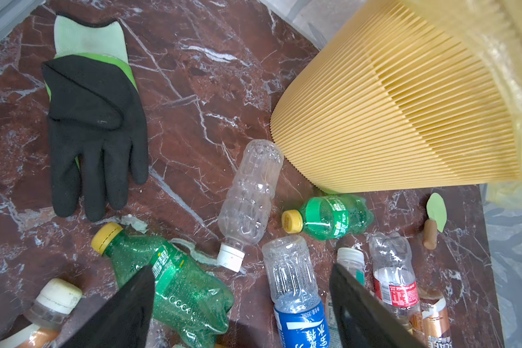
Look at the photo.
- Compared to the green bottle at pixel (193,301), does the blue-labelled bottle at pixel (300,316) lie to the left or the right in this wrist-camera image?
= right
- Pick the black rubbery glove as your reference: is the green bottle at pixel (193,301) to the left or to the right in the frame?
= right
- Compared to the green bottle at pixel (193,301), is the black rubbery glove down or up on screen?
= up
- When the blue-labelled bottle at pixel (300,316) is moved to the black rubbery glove, is the motion up or down in the image?
= up
